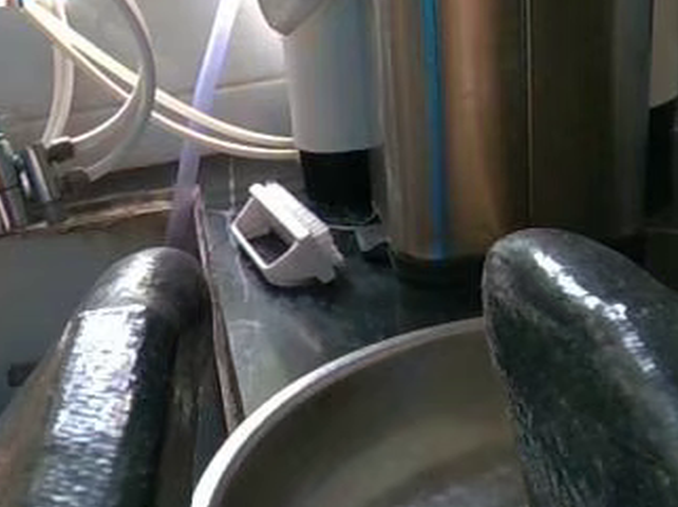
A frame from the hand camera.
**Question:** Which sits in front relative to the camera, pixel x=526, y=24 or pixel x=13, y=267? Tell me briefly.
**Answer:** Pixel x=526, y=24, it seems.

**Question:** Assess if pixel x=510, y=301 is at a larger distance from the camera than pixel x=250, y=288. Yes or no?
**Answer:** No.

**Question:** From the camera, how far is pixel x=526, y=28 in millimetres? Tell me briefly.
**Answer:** Approximately 328 millimeters.

